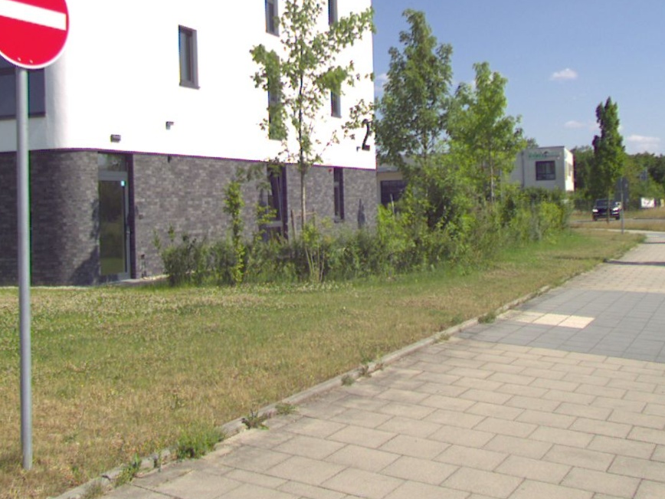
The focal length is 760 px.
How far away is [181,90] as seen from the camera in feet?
62.2

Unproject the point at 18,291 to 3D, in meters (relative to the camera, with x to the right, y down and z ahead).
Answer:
(-6.59, 0.86, 15.74)

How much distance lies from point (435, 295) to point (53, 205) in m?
8.61

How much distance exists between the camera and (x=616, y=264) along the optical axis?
1903 cm

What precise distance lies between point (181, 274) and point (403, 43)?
1028cm

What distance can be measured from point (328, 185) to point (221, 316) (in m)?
17.0

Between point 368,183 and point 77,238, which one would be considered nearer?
point 77,238

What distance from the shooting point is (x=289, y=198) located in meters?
24.0

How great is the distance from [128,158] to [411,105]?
7.76 metres

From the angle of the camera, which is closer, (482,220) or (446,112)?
(482,220)

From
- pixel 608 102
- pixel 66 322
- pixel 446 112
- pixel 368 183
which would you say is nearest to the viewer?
pixel 66 322

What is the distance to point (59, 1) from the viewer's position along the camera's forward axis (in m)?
4.29

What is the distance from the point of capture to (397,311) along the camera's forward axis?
9978 mm

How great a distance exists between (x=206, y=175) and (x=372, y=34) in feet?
22.7

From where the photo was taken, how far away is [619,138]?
1871 inches

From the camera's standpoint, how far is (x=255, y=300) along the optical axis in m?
11.3

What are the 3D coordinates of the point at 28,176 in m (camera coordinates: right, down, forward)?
(-6.54, -1.52, 16.01)

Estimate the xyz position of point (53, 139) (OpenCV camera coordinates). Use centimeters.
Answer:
(-593, -226, 1579)

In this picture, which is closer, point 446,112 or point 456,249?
point 456,249

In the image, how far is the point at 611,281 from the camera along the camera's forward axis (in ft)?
48.2

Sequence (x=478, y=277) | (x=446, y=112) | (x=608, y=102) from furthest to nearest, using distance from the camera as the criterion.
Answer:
(x=608, y=102) > (x=446, y=112) > (x=478, y=277)

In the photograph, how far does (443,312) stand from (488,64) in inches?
760

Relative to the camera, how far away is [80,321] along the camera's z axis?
10.0 metres
